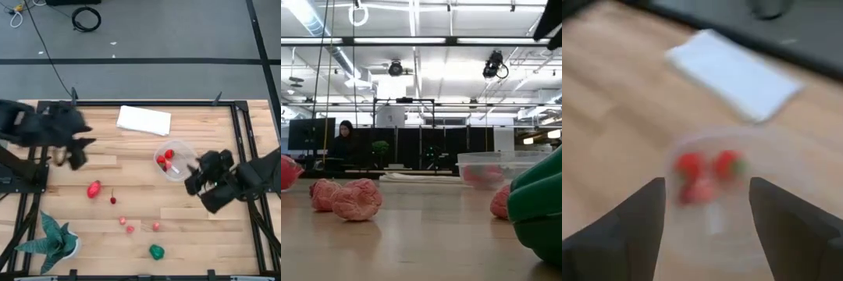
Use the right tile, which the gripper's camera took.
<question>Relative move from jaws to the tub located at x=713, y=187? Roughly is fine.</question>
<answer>right 2 centimeters / down 12 centimeters / forward 20 centimeters</answer>
